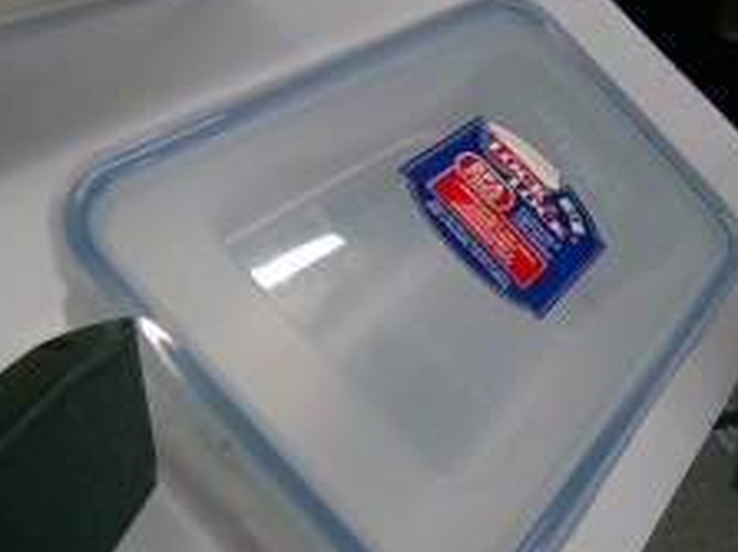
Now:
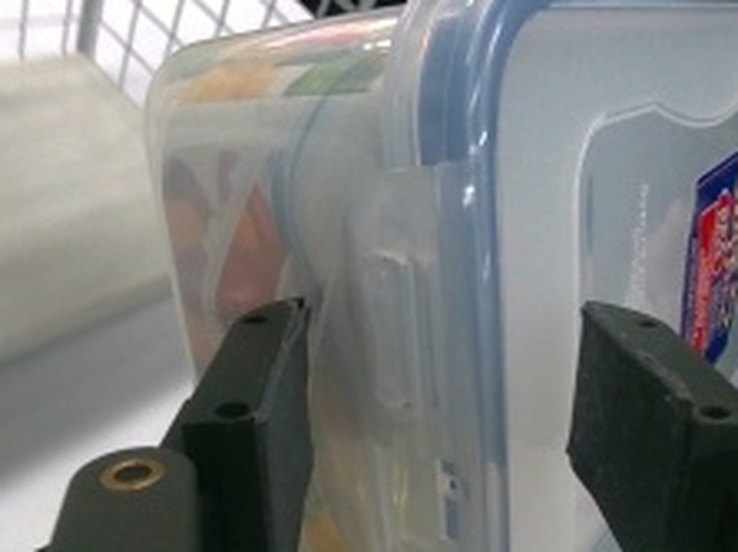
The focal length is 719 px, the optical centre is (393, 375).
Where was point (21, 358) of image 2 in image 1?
out of view
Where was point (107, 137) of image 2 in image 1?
out of view
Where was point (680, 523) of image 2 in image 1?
on the gripper
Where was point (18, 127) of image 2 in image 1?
out of view
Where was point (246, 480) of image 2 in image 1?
on the gripper
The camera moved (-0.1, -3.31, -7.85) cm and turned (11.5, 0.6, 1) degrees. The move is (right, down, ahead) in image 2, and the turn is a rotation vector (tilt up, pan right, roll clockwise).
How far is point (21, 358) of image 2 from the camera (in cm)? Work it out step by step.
Match in image 1: out of view, so can't triangulate
Depth: about 28.9 cm
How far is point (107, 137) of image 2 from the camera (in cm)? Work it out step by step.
Match in image 1: out of view, so can't triangulate
Depth: about 36.5 cm
